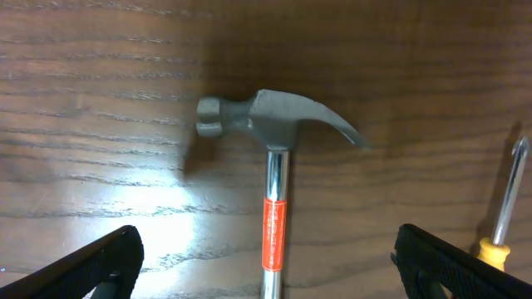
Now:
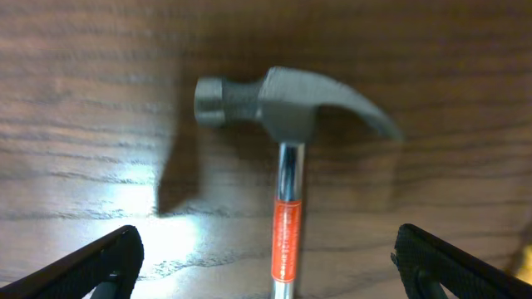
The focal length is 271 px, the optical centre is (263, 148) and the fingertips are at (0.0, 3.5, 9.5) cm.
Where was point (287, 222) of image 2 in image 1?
[274, 218]
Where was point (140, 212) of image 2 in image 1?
[146, 210]
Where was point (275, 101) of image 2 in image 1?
[263, 116]
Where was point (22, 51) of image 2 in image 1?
[50, 73]
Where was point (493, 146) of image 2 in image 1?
[451, 154]
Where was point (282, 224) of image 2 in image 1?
[270, 220]
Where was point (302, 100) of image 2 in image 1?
[286, 116]
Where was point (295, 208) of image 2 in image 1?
[281, 206]
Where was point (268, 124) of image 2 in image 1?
[258, 135]
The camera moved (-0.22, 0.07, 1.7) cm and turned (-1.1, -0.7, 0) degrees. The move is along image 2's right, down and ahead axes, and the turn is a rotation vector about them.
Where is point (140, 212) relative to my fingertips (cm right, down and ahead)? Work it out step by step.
In image 1: (146, 210)
Lens distortion: small, but the point shifts too little to triangulate reliably
Depth by eye ≈ 10.9 cm
Right of the camera = (x - centre x) × depth / focal length = (140 - 263) × 10.9 / 271 = -4.9 cm
Down from the camera = (y - centre y) × depth / focal length = (212 - 148) × 10.9 / 271 = 2.6 cm
From the fingertips = (right, down, depth) - fingertips = (-4.9, 2.6, 10.9) - (0.0, 3.5, 9.5) = (-4.9, -0.9, 1.4) cm
Between the fingers? no
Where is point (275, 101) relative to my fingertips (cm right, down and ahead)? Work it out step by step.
In image 1: (263, 116)
Lens distortion: small
Corrected for the turn = (263, 116) rotated by (1.1, 0.7, 0) degrees = (266, 111)
Shift in y = 111 - 101 = 10 px
Pixels from centre = 111 - 148 = -37 px
Depth = (focal length × move down - pixels from centre × move ahead) / shift = (271 × 0.07 - (-37) × 1.7) / 10 = (18.97 - (-62.9)) / 10 = 81.87 / 10 = 8.2 cm
Right of the camera = (x - centre x) × depth / focal length = (275 - 263) × 8.2 / 271 = 0.4 cm
Down from the camera = (y - centre y) × depth / focal length = (101 - 148) × 8.2 / 271 = -1.4 cm
From the fingertips = (right, down, depth) - fingertips = (0.4, -1.4, 8.2) - (0.0, 3.5, 9.5) = (0.4, -4.9, -1.3) cm
Between the fingers? no
